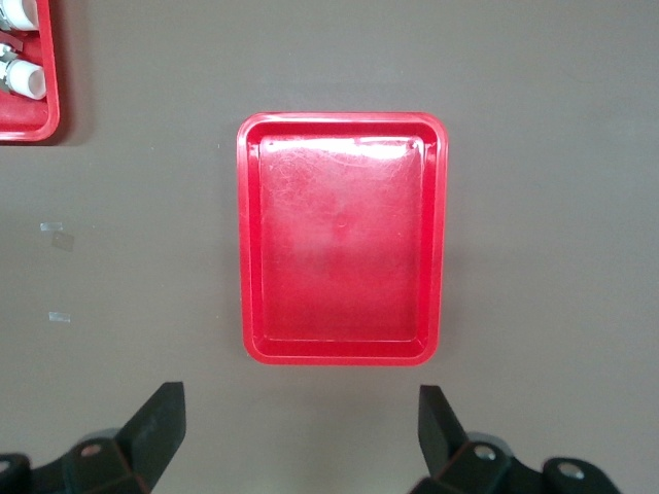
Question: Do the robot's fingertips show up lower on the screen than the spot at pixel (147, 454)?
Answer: no

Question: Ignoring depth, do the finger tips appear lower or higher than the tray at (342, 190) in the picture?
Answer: lower

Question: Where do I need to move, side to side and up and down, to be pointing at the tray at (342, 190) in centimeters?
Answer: 2.8 right / 9.3 up

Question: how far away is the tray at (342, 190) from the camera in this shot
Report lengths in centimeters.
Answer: 53.3

